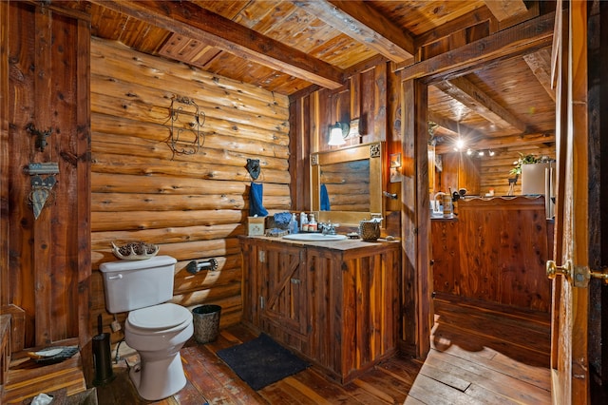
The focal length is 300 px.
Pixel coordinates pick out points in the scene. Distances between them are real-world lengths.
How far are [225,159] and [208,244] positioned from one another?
91cm

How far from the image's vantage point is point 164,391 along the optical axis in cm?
203

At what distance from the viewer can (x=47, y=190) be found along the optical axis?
201 centimetres

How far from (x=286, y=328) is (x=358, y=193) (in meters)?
1.44

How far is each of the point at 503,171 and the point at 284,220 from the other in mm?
6995

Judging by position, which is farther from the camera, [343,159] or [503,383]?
[343,159]

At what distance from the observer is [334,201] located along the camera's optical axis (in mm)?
3293

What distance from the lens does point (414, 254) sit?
252cm

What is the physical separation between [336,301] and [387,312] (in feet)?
1.88

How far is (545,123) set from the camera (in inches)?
214

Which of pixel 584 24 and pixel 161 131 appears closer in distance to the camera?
pixel 584 24

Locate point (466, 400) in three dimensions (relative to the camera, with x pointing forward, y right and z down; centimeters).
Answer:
(194, 105, 128)

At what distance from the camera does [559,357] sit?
150 centimetres

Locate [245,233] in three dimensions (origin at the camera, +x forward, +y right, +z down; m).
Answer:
(3.32, -0.64, 0.34)

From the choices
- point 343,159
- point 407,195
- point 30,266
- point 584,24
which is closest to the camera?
point 584,24

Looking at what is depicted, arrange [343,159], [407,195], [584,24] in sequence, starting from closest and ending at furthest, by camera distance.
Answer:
[584,24] → [407,195] → [343,159]

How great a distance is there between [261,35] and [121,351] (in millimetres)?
2917

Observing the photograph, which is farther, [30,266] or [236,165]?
[236,165]

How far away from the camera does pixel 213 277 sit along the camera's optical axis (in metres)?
3.10

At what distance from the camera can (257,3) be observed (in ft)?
6.93

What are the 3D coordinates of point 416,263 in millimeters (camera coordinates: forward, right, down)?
(2529, 947, 515)

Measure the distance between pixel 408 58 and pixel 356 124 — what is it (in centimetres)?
72

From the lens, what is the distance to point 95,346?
2160 mm
